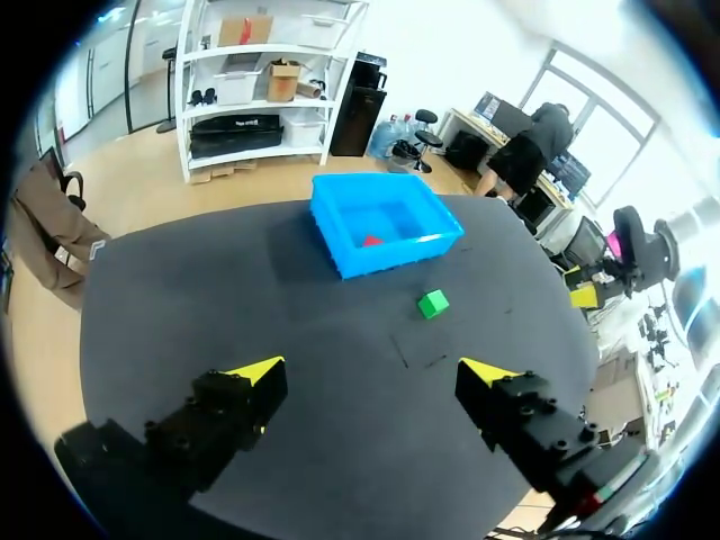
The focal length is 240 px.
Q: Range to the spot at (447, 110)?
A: 208.2 cm.
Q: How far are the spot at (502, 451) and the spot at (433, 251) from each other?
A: ~36.4 cm
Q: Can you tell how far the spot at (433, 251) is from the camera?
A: Around 40.5 cm.
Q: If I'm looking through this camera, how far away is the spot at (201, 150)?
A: It's 114.8 cm away.
